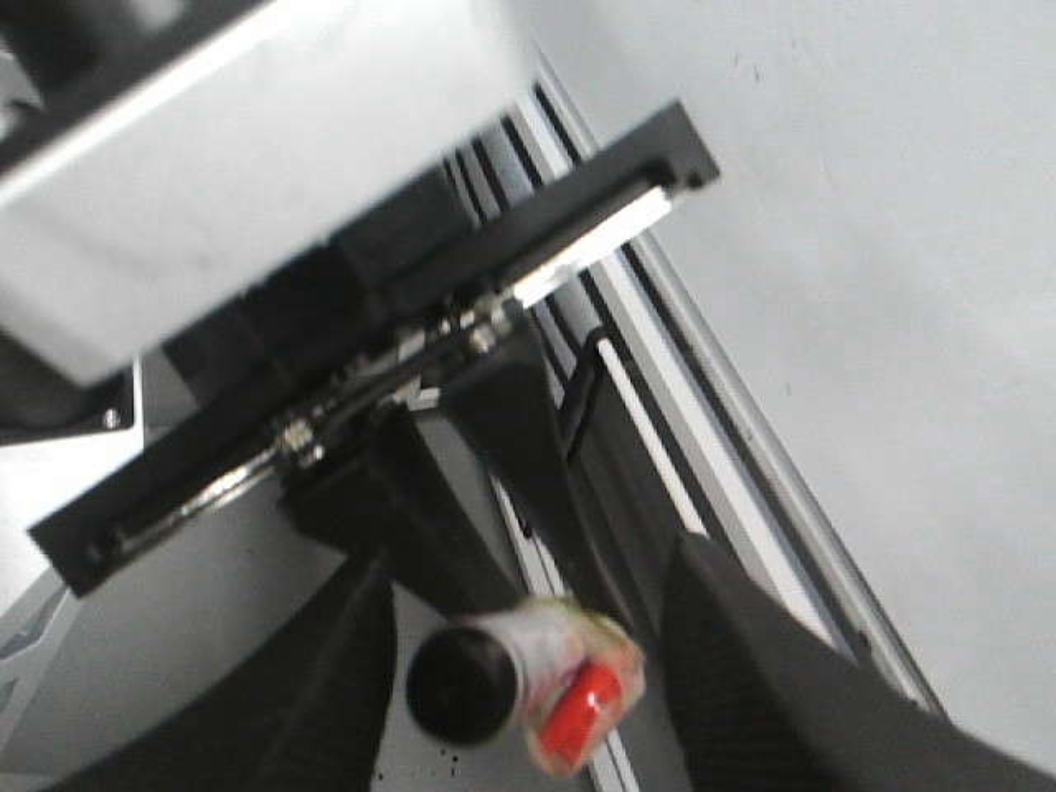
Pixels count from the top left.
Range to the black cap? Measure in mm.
107 millimetres
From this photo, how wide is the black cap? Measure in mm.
15 millimetres
